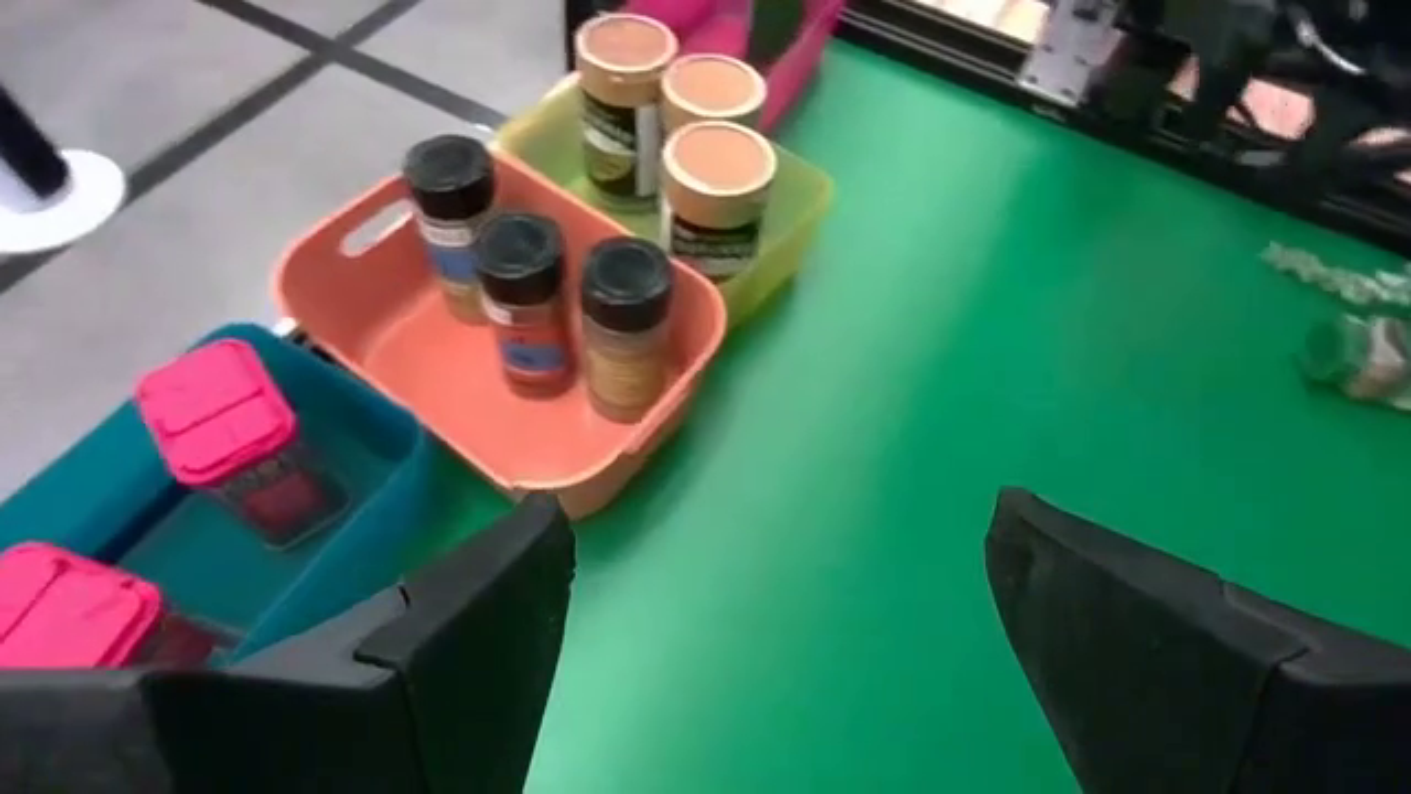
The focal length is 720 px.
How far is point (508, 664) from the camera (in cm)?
8.0
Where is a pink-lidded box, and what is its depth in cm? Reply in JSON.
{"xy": [212, 406], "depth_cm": 30.2}
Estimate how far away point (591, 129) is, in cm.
45.0
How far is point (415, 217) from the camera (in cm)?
37.8
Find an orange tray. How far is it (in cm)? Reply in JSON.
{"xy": [360, 296], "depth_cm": 40.6}
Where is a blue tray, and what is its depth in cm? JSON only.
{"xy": [100, 506], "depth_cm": 32.5}
